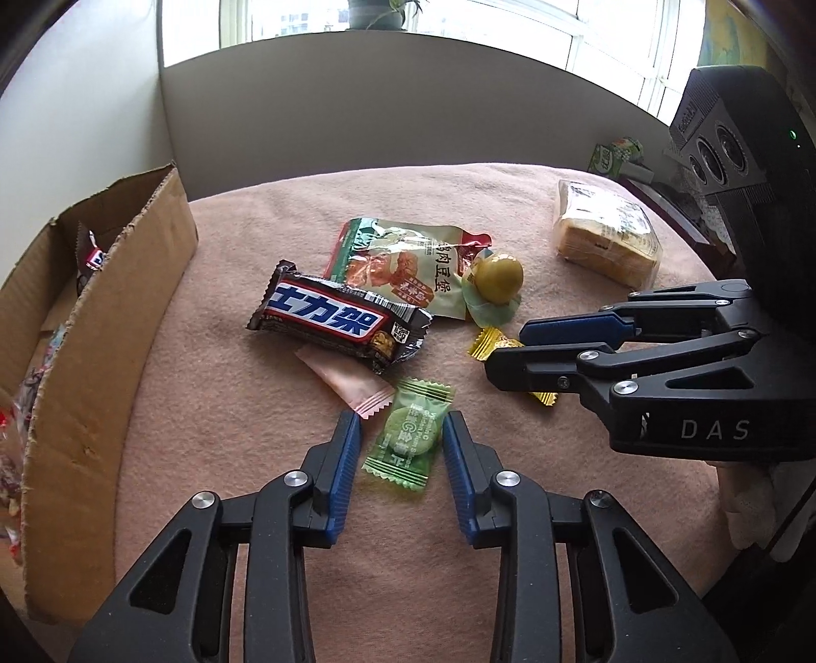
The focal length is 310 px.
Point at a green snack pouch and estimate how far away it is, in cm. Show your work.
Pixel: (401, 457)
Edges: (386, 423), (436, 440)
Size in the image = sqrt((436 - 386)^2 + (440 - 423)^2) = 53 px
True size ≈ 2.1 cm
Depth = focal length * true size / size in the image = 310 * 2.1 / 53 = 12.3 cm
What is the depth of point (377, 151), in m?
0.61
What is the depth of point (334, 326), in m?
0.14
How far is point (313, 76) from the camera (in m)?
0.44
